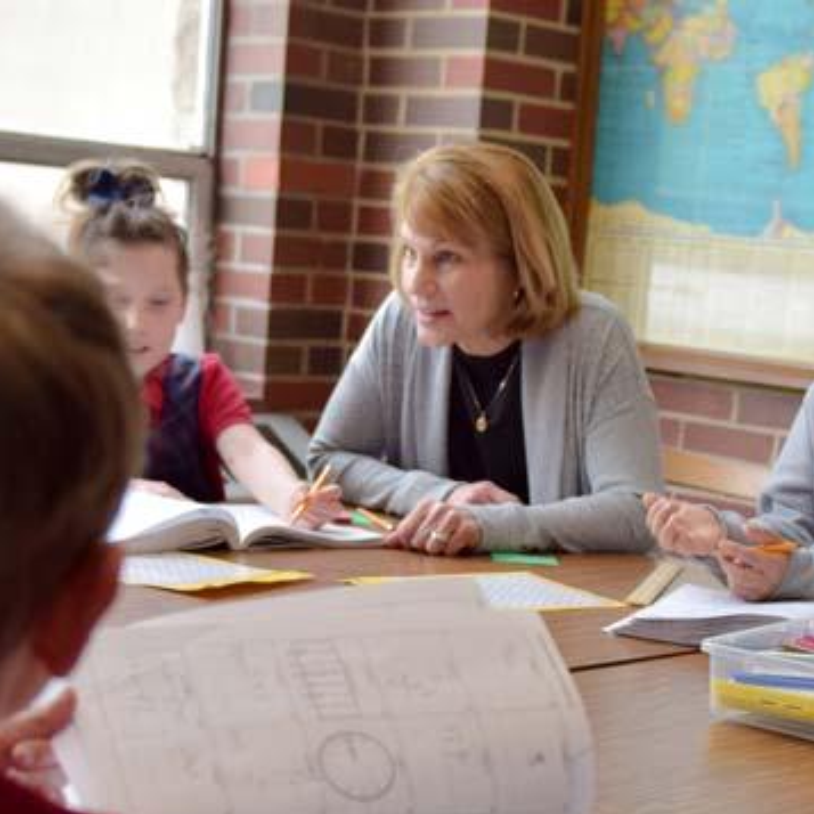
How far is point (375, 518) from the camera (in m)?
2.363
